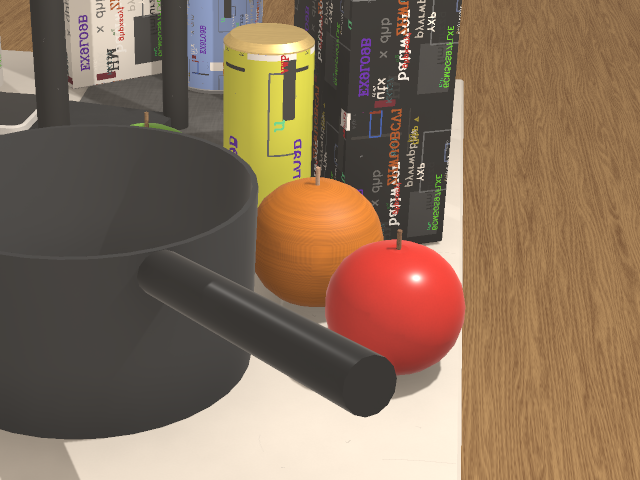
Say the depth of the pot at (x=110, y=311).
21.9in.
How far from the camera would you say the can at (x=269, y=101) is?
28.1in.
I'm trying to tell which is farther from the camera, the point at (x=315, y=349) or the point at (x=209, y=25).
The point at (x=209, y=25).
depth check: the point at (x=81, y=32) beyond the point at (x=442, y=158)?
Yes.
Tell me whether the point at (x=458, y=112) is closer to the camera than the point at (x=275, y=17).
Yes.
Find the distance between the point at (x=567, y=127) and the camera.
142.5in.
Please give distance of the pot at (x=110, y=311) from the can at (x=269, y=101).
7.9in.
